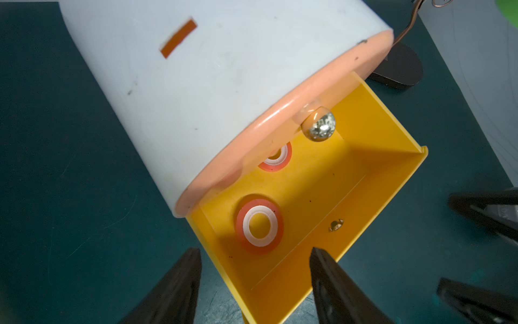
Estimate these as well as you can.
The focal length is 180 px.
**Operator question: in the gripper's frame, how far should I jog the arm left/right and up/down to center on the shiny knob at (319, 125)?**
right by 4.2 cm / up by 5.1 cm

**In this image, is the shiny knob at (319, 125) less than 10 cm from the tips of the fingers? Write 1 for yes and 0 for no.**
1

